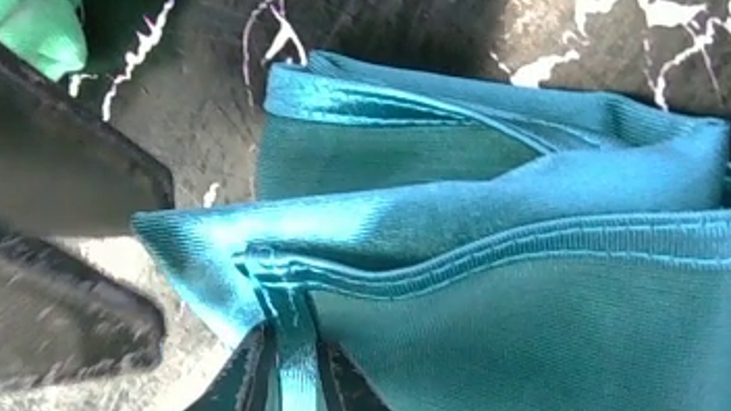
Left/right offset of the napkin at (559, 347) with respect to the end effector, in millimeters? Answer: Estimate: 39 millimeters right.
